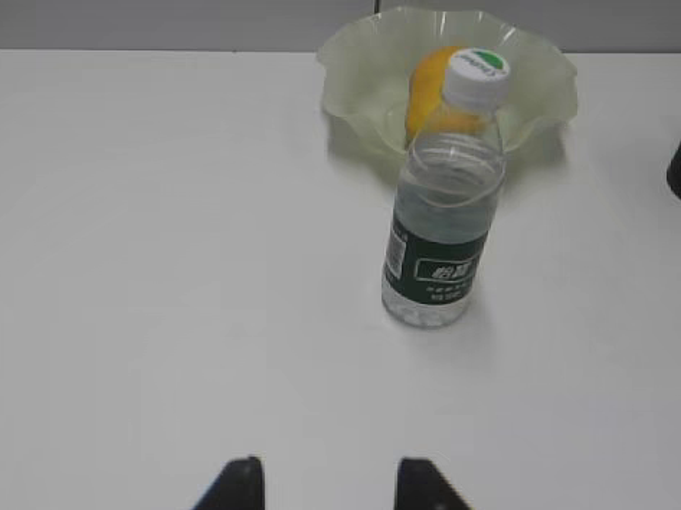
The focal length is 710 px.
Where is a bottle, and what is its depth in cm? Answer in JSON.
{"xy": [451, 176], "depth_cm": 37.2}
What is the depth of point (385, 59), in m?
0.63
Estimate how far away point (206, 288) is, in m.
0.47
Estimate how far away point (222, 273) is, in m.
0.48
